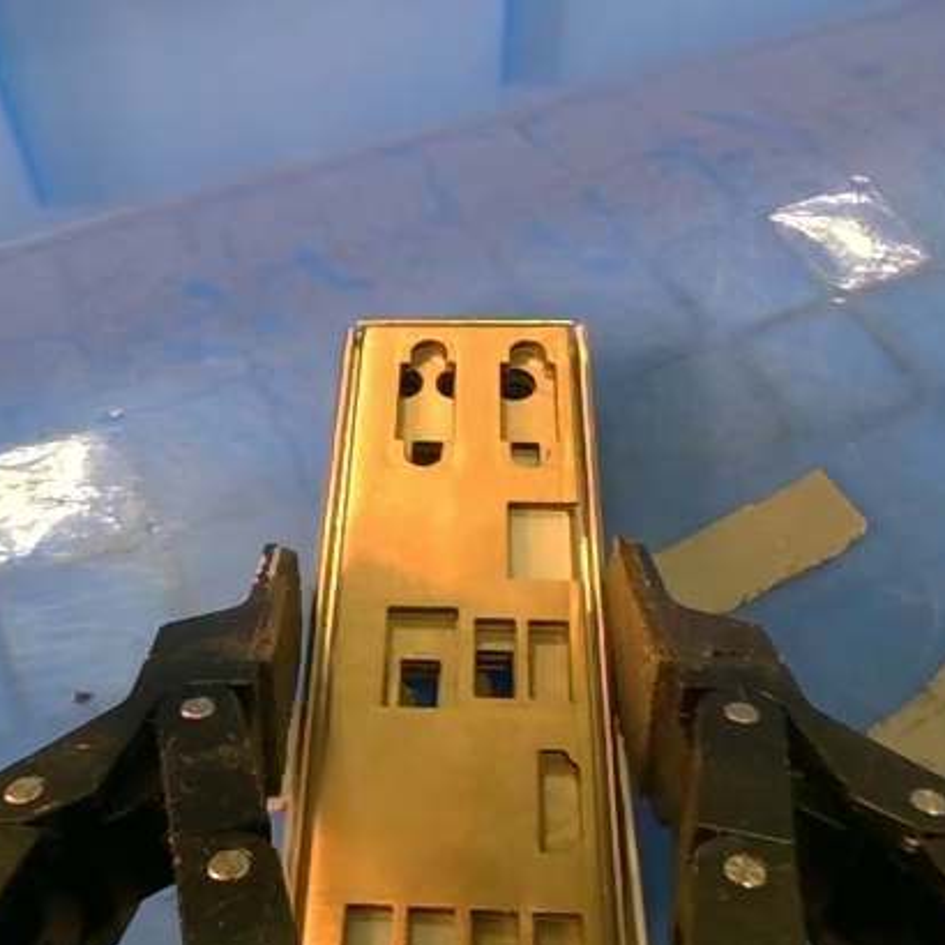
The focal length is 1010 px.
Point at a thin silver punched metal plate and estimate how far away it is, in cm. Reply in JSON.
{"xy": [475, 690], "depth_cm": 15.3}
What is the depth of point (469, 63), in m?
0.239
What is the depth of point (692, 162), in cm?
23.6
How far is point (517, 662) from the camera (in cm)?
15.3
